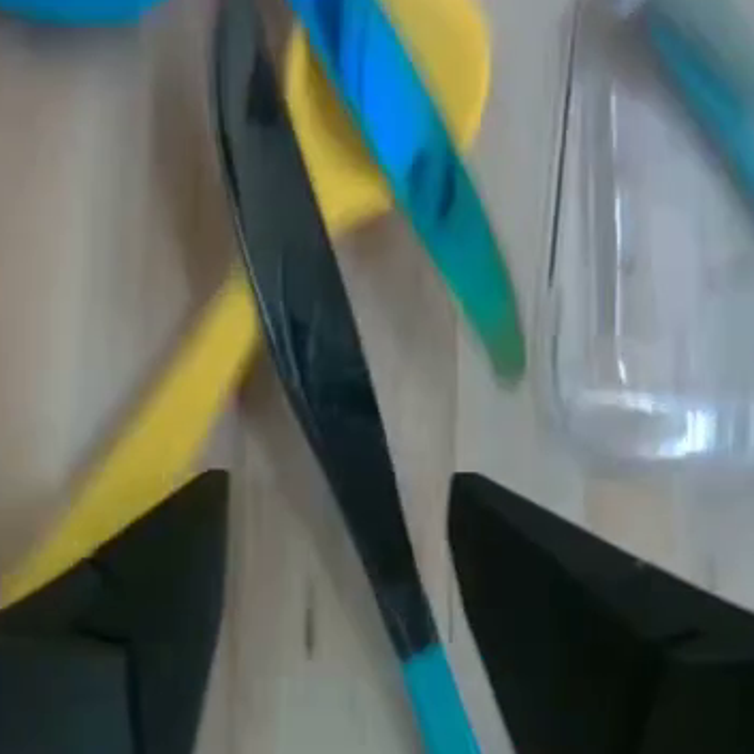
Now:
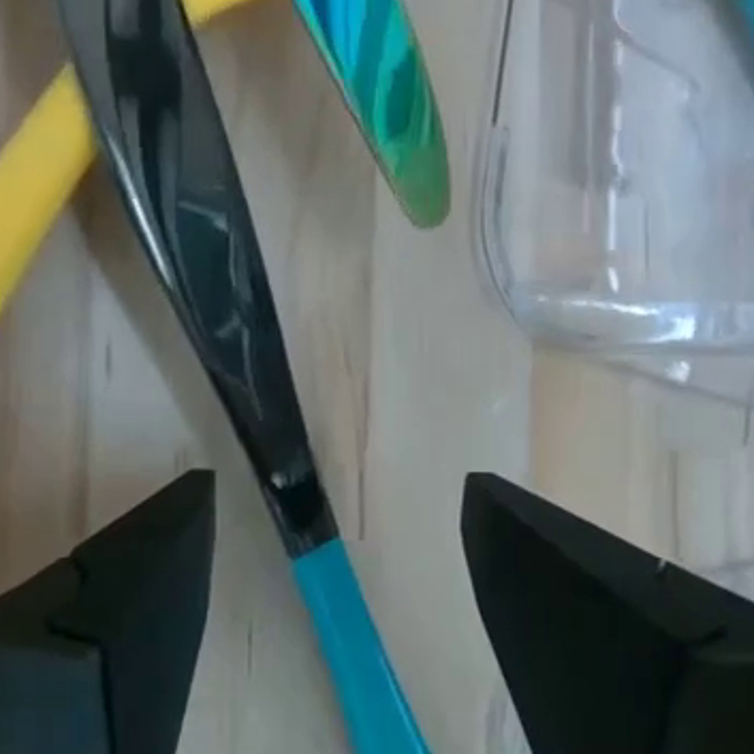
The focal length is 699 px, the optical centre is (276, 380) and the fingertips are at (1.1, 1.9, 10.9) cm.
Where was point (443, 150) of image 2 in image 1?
[514, 307]
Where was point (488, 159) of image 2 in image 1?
[546, 312]
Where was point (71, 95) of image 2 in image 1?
[242, 290]
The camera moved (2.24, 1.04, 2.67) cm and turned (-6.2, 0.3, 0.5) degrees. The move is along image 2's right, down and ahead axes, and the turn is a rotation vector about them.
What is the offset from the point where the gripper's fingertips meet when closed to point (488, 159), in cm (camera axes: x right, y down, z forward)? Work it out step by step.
Same point in image 1: (546, 312)
Lens distortion: small
With the camera's turn undone = (546, 312) rotated by (6.2, -0.3, -0.5) degrees = (545, 232)
Parallax in y = 232 − 159 = 73 px
Pixels from centre = 232 − 380 = -148 px
Depth = (focal length × move down − pixels from centre × move ahead) / parallax = (699 × 1.04 − (-148) × 2.67) / 73 = (726.96 − (-395.16)) / 73 = 1122.12 / 73 = 15.4 cm
Right of the camera = (x − centre x) × depth / focal length = (488 − 276) × 15.4 / 699 = 4.7 cm
Down from the camera = (y − centre y) × depth / focal length = (159 − 380) × 15.4 / 699 = -4.9 cm
From the fingertips = (right, down, depth) − fingertips = (4.7, -4.9, 15.4) − (1.1, 1.9, 10.9) = (3.6, -6.8, 4.5) cm
Between the fingers? no
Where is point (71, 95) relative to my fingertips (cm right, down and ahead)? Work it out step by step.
Same point in image 1: (242, 290)
Lens distortion: small
With the camera's turn undone = (242, 290) rotated by (6.2, -0.3, -0.5) degrees = (236, 212)
Parallax in x = 236 − 71 = 165 px
Pixels from centre = 236 − 276 = -40 px
Depth = (focal length × move right − pixels from centre × move ahead) / parallax = (699 × 2.24 − (-40) × 2.67) / 165 = (1565.76 − (-106.8)) / 165 = 1672.56 / 165 = 10.1 cm
Right of the camera = (x − centre x) × depth / focal length = (71 − 276) × 10.1 / 699 = -3.0 cm
Down from the camera = (y − centre y) × depth / focal length = (95 − 380) × 10.1 / 699 = -4.1 cm
From the fingertips = (right, down, depth) − fingertips = (-3.0, -4.1, 10.1) − (1.1, 1.9, 10.9) = (-4.1, -6.0, -0.8) cm
Between the fingers? no
